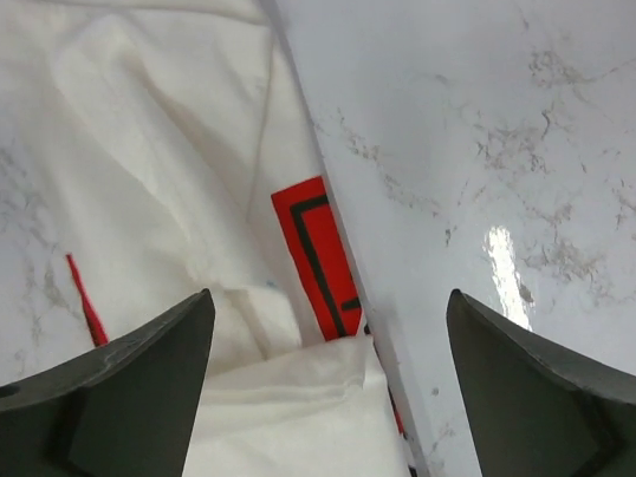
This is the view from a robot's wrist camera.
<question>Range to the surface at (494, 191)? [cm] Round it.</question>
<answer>25cm</answer>
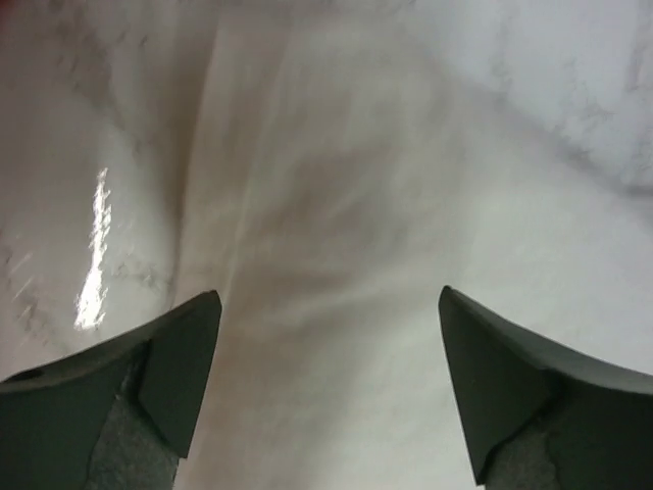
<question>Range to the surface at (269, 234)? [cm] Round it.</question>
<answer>20cm</answer>
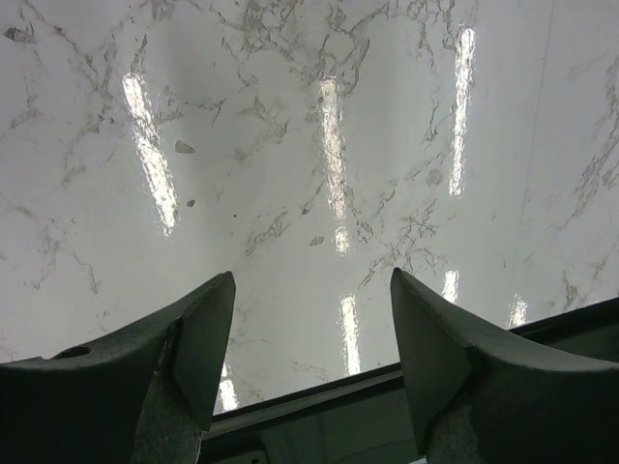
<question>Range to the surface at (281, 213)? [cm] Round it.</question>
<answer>25cm</answer>
